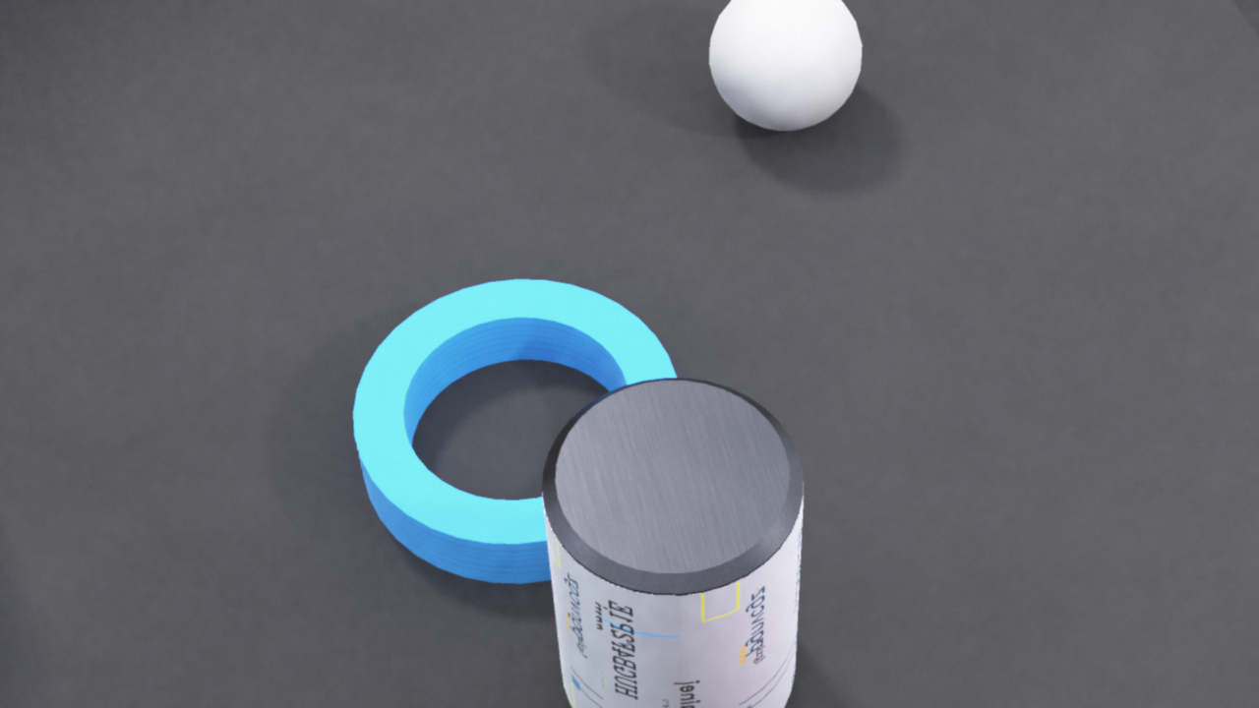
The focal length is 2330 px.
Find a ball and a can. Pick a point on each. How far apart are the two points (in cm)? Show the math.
Ball: at (785, 60), depth ≈ 84.1 cm
Can: at (675, 549), depth ≈ 64.1 cm
Offset in the image plane ≈ 16.5 cm
Depth offset = 84.1 - 64.1 = 20.0 cm
Total distance = sqrt(offset in the image plane^2 + depth offset^2) = sqrt(16.5^2 + 20.0^2) = 25.9 cm
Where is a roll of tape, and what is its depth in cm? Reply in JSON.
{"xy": [457, 351], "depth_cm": 80.6}
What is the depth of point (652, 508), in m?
0.649
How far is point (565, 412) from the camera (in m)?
0.806
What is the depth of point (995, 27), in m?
0.913
